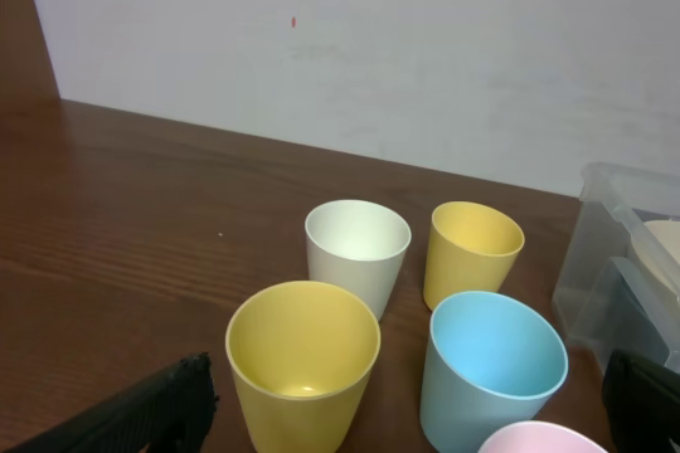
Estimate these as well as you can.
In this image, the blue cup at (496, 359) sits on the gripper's right.
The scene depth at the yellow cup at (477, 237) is 36 cm.
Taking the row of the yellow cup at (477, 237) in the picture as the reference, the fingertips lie below it.
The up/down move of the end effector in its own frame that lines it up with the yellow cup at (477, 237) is 9 cm down.
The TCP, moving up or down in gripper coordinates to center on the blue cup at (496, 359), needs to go 13 cm down.
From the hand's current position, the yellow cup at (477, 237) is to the right.
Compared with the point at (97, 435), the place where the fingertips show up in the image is higher.
